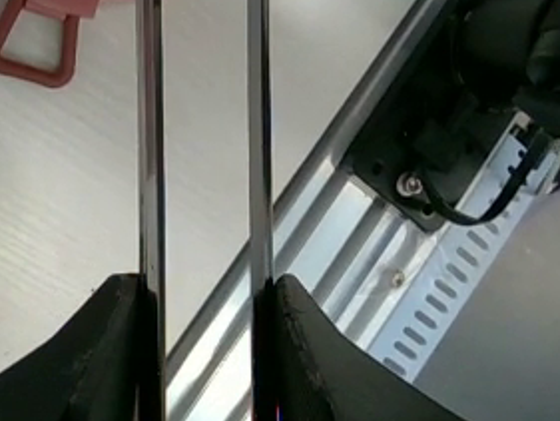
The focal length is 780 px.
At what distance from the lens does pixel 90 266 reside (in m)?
0.364

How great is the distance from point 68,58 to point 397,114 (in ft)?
0.562

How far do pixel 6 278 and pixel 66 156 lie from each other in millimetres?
62

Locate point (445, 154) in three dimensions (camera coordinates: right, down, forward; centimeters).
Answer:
(8.5, -2.9, 41.9)

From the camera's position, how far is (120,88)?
35.3 centimetres

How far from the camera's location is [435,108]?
0.418 m

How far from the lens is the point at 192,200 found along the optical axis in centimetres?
38.0

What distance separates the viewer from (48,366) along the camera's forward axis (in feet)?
0.316

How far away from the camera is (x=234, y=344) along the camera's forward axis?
0.406 m

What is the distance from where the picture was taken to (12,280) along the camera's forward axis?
13.74 inches

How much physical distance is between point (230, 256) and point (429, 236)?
0.118 meters

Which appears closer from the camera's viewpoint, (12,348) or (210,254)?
(12,348)

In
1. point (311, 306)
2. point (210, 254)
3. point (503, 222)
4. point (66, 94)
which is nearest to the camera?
point (311, 306)

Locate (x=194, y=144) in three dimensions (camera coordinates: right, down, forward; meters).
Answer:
(-0.042, -0.032, 0.375)

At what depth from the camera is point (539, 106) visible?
32.8 cm

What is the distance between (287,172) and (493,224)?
0.135 meters

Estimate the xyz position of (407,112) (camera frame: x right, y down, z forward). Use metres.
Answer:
(0.065, -0.051, 0.412)

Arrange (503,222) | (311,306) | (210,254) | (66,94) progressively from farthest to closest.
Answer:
1. (503,222)
2. (210,254)
3. (66,94)
4. (311,306)

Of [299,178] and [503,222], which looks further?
[503,222]

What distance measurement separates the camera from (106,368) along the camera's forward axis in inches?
3.86

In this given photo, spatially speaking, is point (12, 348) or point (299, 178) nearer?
point (12, 348)

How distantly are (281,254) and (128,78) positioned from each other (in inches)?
4.80

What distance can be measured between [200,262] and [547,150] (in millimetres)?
212
